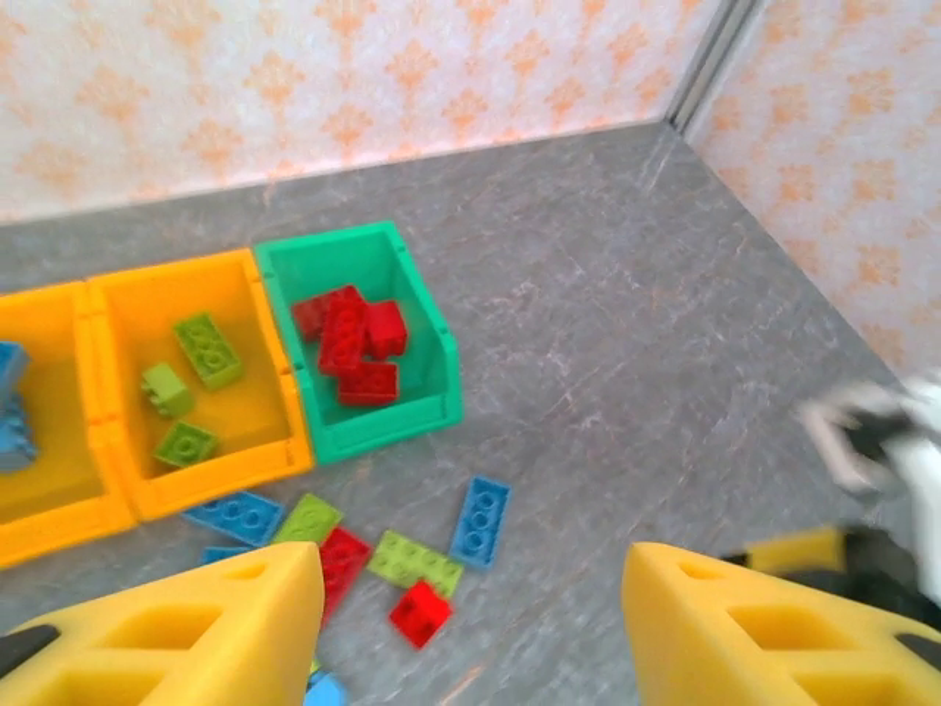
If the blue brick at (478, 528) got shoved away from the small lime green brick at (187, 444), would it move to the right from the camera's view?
Yes.
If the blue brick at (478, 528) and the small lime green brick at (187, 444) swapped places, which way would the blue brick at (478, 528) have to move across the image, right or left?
Left.
